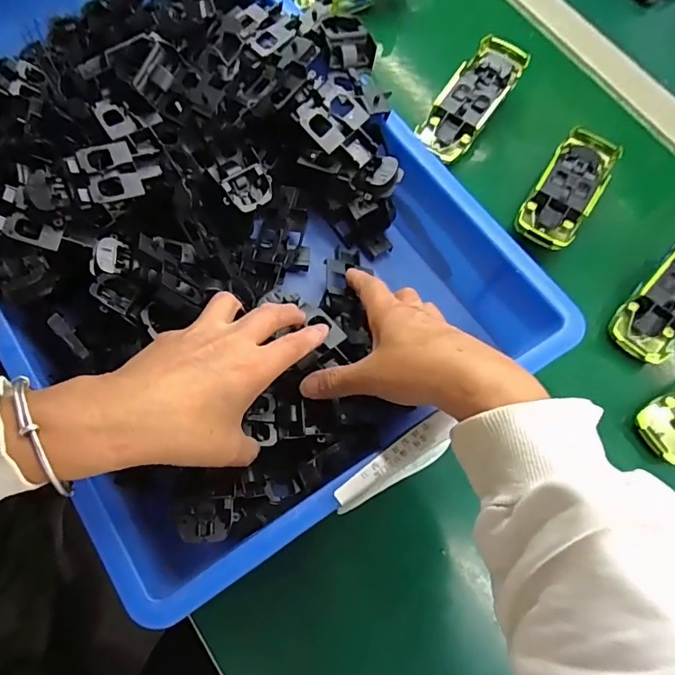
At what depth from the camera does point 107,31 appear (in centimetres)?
43.1

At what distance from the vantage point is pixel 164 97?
39.1cm

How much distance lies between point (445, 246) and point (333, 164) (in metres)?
0.119

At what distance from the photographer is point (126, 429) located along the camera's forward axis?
0.224 meters

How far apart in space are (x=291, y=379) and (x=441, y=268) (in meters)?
0.185

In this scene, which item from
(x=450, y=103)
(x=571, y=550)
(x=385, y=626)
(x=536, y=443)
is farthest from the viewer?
(x=450, y=103)

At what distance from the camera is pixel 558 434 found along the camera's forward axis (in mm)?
236

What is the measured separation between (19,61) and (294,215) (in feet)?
0.981

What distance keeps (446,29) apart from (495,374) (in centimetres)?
78.1

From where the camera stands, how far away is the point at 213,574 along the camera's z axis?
0.862 feet

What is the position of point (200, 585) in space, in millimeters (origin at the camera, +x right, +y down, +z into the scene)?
(-83, 150, 259)

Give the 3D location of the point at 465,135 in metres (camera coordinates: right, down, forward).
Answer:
(0.123, -0.198, 0.538)

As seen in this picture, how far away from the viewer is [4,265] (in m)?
0.322

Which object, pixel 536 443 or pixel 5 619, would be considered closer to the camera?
pixel 536 443

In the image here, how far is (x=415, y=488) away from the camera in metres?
0.368

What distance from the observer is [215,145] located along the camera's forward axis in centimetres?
40.5

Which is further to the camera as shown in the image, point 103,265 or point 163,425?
point 103,265

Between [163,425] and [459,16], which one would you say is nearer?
[163,425]

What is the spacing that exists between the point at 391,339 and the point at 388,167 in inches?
6.89

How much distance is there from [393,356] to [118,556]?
0.675 ft

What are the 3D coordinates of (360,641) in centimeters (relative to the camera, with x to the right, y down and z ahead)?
(1.6, 23.7, 34.5)

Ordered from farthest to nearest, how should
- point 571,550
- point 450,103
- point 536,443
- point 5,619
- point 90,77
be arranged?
1. point 5,619
2. point 450,103
3. point 90,77
4. point 536,443
5. point 571,550

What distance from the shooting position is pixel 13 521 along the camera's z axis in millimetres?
740
